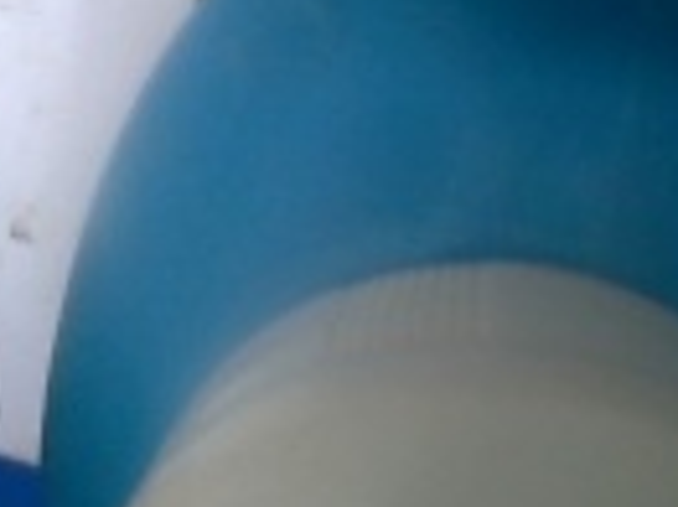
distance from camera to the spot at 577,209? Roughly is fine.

That's 8 cm.

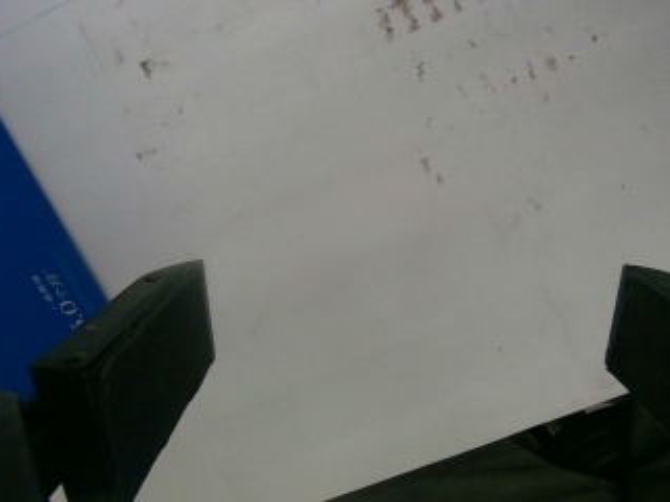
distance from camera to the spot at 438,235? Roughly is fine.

That's 23 cm.

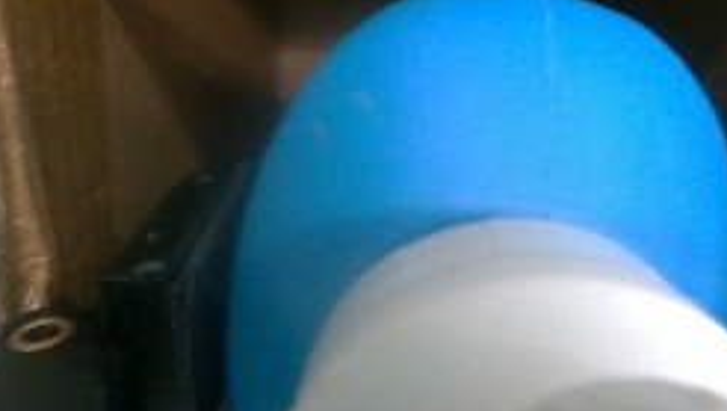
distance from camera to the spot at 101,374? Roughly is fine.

That's 6 cm.

